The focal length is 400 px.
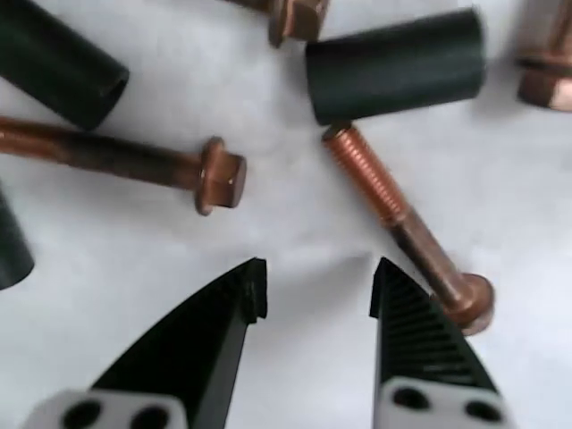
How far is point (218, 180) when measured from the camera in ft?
0.331

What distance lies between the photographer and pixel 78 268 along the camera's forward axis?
0.470 feet

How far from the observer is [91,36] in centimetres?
10.0

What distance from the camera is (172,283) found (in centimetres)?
14.3

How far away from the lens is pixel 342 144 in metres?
0.102

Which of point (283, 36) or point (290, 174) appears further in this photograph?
point (290, 174)

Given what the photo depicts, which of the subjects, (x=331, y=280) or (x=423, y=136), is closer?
(x=423, y=136)

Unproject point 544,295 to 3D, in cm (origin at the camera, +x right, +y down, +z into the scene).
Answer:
(8.5, 2.6, 13.2)

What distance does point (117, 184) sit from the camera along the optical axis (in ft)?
0.403

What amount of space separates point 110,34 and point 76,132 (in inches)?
1.06

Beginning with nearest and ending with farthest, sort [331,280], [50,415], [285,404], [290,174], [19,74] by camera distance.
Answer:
[50,415] < [19,74] < [290,174] < [331,280] < [285,404]

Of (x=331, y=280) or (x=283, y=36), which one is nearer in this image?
(x=283, y=36)

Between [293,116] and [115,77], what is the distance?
4.3 centimetres

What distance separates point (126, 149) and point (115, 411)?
62 millimetres

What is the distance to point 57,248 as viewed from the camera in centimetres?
13.9

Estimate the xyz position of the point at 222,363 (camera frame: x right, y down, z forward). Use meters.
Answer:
(-0.015, 0.034, 0.093)

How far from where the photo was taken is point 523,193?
113mm

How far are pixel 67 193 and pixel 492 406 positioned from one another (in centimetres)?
12.5

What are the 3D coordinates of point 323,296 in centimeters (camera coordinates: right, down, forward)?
(1.3, 2.8, 14.0)

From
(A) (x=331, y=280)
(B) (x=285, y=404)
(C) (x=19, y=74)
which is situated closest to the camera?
(C) (x=19, y=74)

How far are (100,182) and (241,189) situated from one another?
0.046 m

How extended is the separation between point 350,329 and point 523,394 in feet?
0.253

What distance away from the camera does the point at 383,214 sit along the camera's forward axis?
0.112 meters
